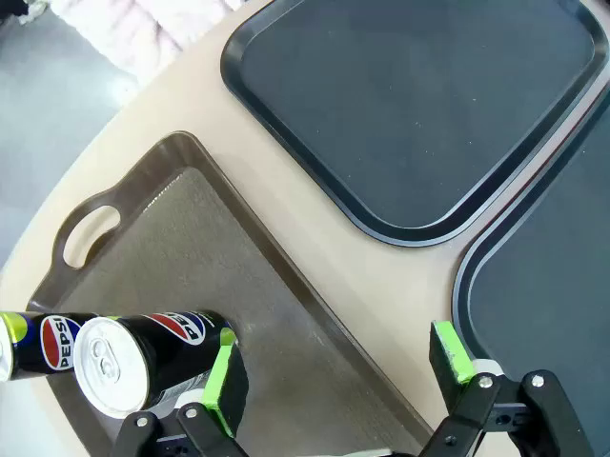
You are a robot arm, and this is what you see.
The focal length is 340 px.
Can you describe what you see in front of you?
I see a pale tabletop holding a brown tray with a handle and two dark, plain trays with rounded corners. Two Pepsi cans are at the lower left, and my gripper's black fingers with green pads reach in from the bottom. A pale pink fabric is visible in the background at the top left.
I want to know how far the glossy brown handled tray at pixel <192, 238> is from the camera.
around 267 millimeters
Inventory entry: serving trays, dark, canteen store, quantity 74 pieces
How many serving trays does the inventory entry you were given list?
74 pieces
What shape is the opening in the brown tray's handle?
It is an elongated oval.
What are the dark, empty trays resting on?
They are resting on a pale beige tabletop.
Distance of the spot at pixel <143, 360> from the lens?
around 139 millimeters
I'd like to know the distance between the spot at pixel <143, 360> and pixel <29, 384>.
around 334 millimeters
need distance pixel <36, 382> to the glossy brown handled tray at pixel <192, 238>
around 286 millimeters
